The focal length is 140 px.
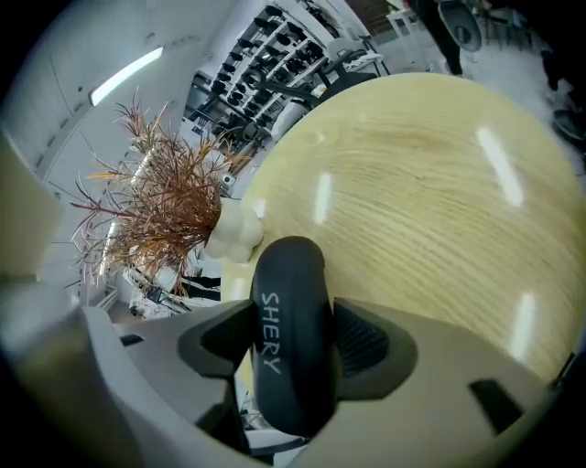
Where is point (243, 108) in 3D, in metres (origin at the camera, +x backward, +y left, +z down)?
(-2.218, 1.027, -2.556)

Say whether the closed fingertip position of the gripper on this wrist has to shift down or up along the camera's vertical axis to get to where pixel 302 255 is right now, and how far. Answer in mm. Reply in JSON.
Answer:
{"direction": "up", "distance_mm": 33}

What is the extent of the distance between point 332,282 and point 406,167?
133 millimetres

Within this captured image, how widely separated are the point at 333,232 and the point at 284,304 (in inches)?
3.45

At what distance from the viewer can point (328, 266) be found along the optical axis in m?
0.133

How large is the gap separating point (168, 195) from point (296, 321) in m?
0.188

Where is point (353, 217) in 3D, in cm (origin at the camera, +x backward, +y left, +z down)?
(-13.1, -6.1, -1.4)

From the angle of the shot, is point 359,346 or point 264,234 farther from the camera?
point 264,234

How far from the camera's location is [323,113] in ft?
0.793

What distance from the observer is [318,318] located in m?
0.089

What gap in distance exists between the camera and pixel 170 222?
0.441 feet

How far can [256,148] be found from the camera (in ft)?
11.168

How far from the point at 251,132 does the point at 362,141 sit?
12.977ft

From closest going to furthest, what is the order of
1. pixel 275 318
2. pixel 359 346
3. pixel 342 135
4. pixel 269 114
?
pixel 359 346, pixel 275 318, pixel 342 135, pixel 269 114

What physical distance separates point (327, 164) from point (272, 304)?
0.188 meters

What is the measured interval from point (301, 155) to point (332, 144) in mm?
71

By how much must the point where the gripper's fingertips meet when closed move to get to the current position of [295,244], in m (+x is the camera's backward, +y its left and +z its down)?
(-0.010, -0.009, -0.041)

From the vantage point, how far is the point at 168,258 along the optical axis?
153mm

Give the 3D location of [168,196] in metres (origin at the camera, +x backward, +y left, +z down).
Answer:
(-0.129, 0.146, -0.041)

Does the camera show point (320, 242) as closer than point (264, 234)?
Yes

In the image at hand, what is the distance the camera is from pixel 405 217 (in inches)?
3.77

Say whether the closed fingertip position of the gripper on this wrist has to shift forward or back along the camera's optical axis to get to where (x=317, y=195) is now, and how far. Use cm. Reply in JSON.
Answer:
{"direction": "forward", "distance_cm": 7.2}

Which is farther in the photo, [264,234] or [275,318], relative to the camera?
[264,234]

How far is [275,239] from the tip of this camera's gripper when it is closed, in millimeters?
111

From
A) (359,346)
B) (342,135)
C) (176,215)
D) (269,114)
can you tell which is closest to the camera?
(359,346)

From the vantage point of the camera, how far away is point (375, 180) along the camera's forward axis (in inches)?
4.91

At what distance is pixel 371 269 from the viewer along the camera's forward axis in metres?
0.104
